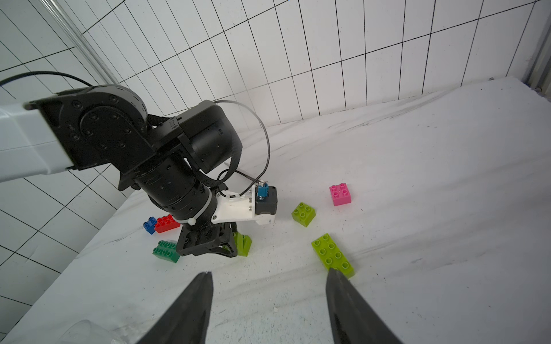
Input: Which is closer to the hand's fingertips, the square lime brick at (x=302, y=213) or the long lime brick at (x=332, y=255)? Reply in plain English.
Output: Between the square lime brick at (x=302, y=213) and the long lime brick at (x=332, y=255), the closer to the fingers is the long lime brick.
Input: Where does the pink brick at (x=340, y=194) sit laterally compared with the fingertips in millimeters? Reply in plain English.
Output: For the fingers to line up with the pink brick at (x=340, y=194), the hand should shift 133 mm to the right.
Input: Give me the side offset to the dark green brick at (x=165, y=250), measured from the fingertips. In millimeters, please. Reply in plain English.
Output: With respect to the gripper tips, the lateral displacement of the dark green brick at (x=165, y=250) is 223 mm to the left.
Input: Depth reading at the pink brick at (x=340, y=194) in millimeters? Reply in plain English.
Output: In this image, the depth of the pink brick at (x=340, y=194) is roughly 362 mm.
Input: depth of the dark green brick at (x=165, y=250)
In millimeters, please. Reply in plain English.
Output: Relative to the camera, the dark green brick at (x=165, y=250) sits at a depth of 414 mm.
